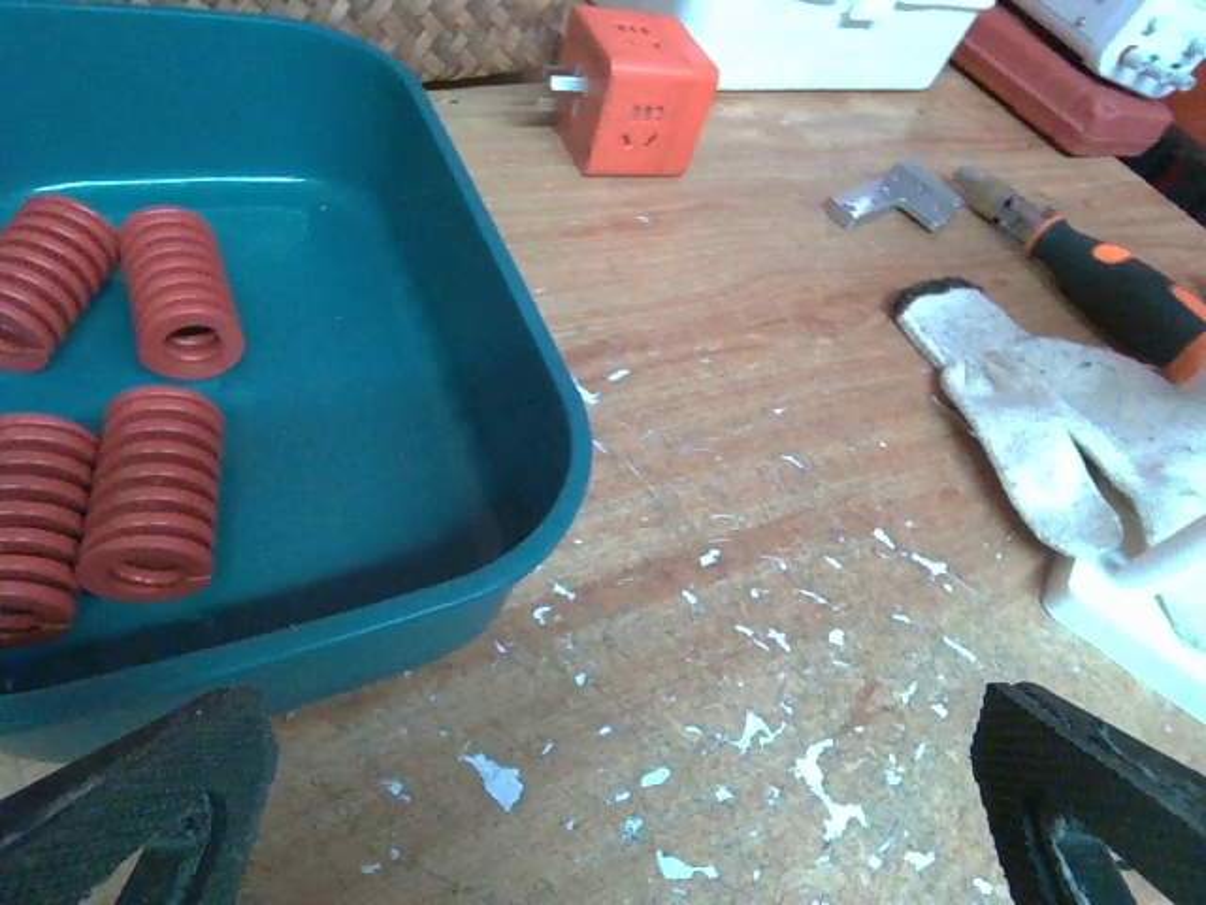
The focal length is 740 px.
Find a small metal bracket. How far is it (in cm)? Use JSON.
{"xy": [899, 193], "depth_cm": 42.9}
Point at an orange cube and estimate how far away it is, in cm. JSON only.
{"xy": [630, 85], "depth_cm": 33.7}
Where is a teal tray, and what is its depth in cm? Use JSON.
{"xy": [519, 359], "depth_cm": 20.7}
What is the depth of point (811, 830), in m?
0.204
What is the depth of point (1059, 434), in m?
0.294
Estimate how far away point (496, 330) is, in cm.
21.8
